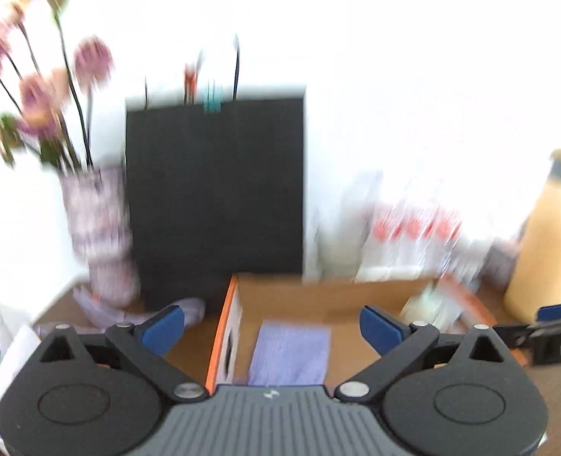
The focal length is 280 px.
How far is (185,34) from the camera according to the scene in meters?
0.376

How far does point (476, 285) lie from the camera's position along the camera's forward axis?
479mm

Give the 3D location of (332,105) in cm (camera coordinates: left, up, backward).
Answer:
(-8.5, 19.9, -42.6)

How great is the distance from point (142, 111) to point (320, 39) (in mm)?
300

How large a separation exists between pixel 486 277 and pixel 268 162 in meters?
0.543

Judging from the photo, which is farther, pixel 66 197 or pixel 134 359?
pixel 66 197

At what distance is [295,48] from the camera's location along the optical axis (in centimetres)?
39.3

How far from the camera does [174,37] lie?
1.237ft

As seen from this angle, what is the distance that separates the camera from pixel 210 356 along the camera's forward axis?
33.5cm

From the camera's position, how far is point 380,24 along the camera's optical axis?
0.375m

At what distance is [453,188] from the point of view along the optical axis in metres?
0.472

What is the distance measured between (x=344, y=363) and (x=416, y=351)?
11.12 inches

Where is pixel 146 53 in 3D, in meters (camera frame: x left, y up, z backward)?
(0.228, 0.304, -0.382)

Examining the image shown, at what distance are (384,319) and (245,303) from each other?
12.06 inches

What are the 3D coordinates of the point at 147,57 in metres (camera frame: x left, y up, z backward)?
(0.227, 0.298, -0.385)

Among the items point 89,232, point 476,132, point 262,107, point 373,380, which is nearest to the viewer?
point 373,380

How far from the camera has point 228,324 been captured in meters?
0.311

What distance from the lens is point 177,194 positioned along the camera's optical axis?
14.28 inches

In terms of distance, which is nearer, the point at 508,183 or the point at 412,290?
the point at 412,290

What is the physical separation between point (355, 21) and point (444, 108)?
0.221m

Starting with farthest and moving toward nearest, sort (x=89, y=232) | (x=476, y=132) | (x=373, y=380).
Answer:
(x=476, y=132) → (x=89, y=232) → (x=373, y=380)

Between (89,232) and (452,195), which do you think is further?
(452,195)

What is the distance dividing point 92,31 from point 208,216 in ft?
1.479
